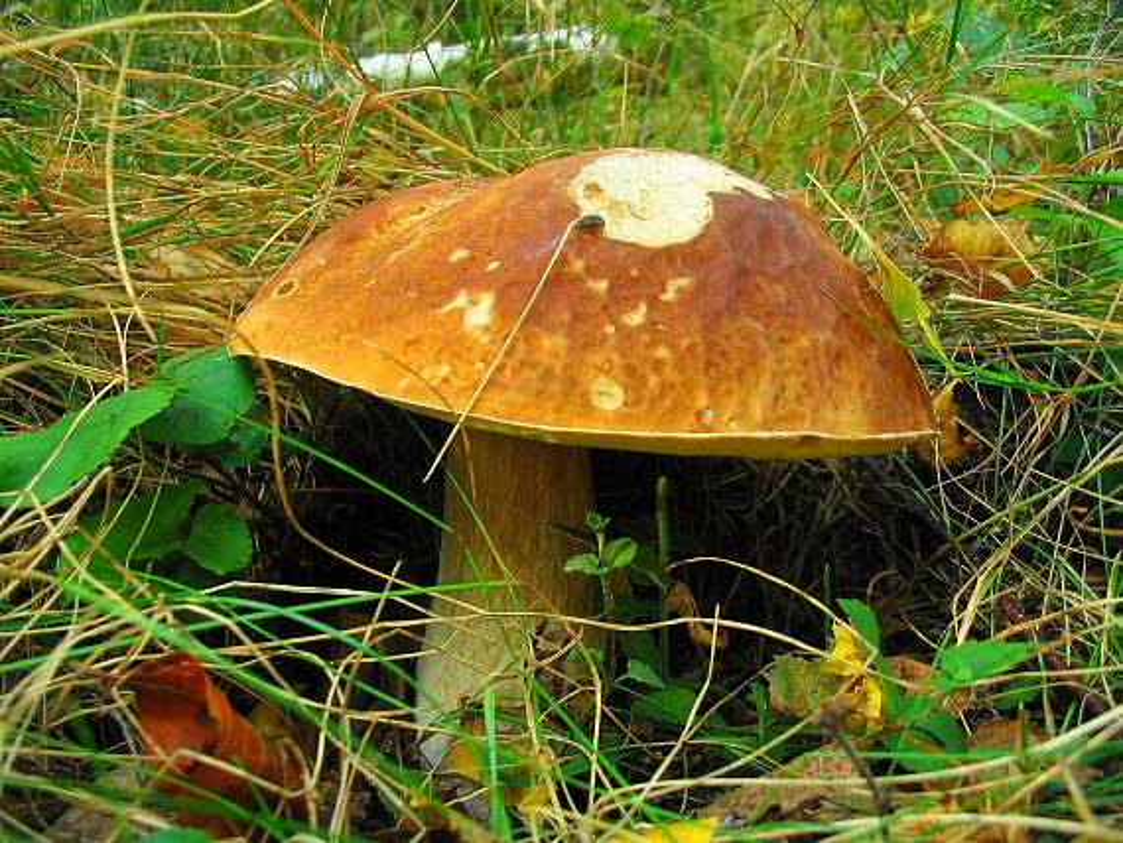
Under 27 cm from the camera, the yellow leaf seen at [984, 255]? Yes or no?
no
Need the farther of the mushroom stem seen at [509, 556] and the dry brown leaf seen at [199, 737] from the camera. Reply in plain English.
The mushroom stem is deeper.
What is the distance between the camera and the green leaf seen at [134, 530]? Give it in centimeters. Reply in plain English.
It's roughly 33.9 cm from the lens.
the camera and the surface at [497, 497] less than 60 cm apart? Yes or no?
yes
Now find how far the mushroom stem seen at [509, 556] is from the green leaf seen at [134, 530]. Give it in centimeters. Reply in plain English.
About 9.0 cm.
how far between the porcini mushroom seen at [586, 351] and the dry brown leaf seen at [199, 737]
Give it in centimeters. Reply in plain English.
About 10.8 cm.
